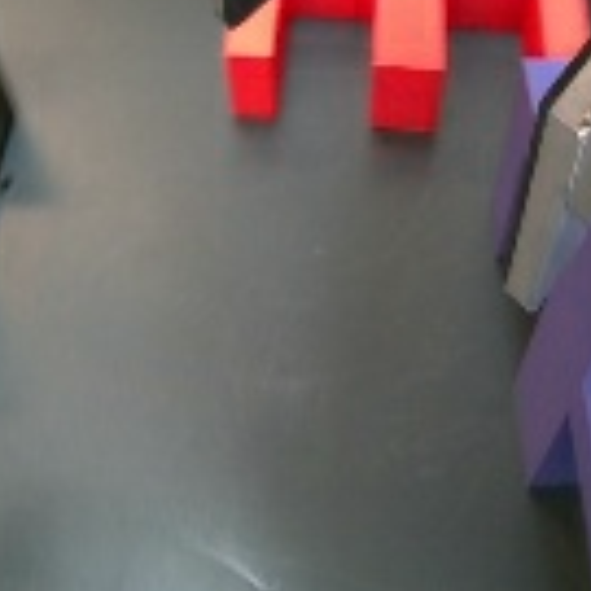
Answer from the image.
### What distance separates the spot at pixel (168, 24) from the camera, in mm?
It's about 338 millimeters away.

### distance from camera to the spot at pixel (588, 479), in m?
0.181 meters, roughly.

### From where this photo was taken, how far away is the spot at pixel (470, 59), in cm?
The camera is 32.1 centimeters from the spot at pixel (470, 59).

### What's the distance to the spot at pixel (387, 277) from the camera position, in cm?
About 27.8 centimeters.

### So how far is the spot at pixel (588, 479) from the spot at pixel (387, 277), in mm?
It's about 114 millimeters.

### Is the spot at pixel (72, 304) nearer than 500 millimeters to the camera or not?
yes

